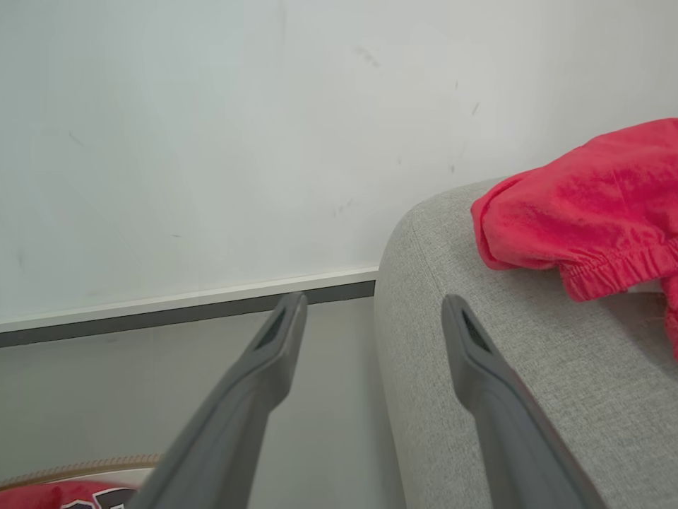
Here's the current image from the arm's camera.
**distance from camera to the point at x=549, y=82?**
506 mm

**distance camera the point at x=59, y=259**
636 mm

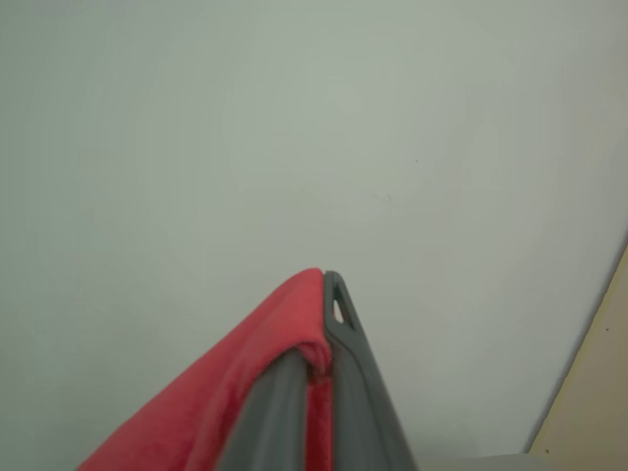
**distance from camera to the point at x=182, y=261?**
601 mm

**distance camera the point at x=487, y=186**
703 mm

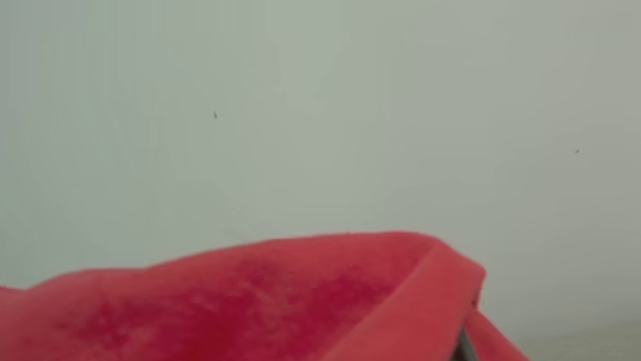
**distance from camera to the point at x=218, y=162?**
722 mm

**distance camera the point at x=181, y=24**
693 mm

